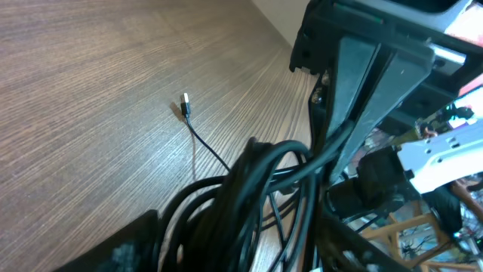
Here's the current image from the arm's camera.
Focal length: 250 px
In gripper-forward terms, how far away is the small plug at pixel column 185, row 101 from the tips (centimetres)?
28.0 cm.
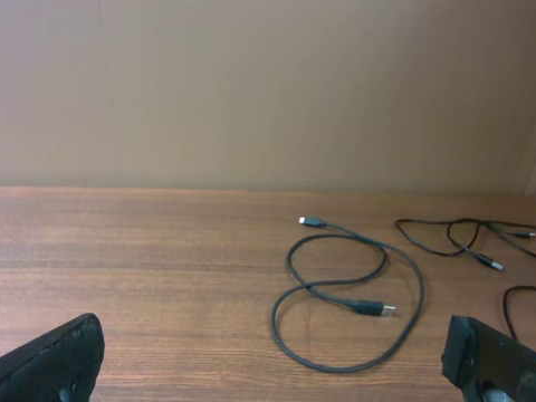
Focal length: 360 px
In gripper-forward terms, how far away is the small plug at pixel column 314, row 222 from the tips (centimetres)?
39.4 cm.
